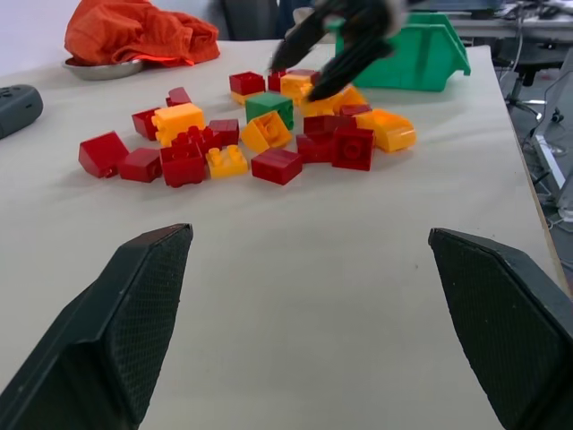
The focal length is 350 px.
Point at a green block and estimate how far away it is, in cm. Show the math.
Location: (263, 103)
Opposite edges: (245, 104), (293, 113)
Size in the image = sqrt((293 - 245)**2 + (113 - 104)**2) = 49 px
Actual size ~ 5.0 cm
Distance from the camera = focal length * actual size / size in the image = 350 * 5.0 / 49 = 35.7 cm
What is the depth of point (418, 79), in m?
0.47
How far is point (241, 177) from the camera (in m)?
0.30
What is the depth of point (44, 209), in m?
0.28
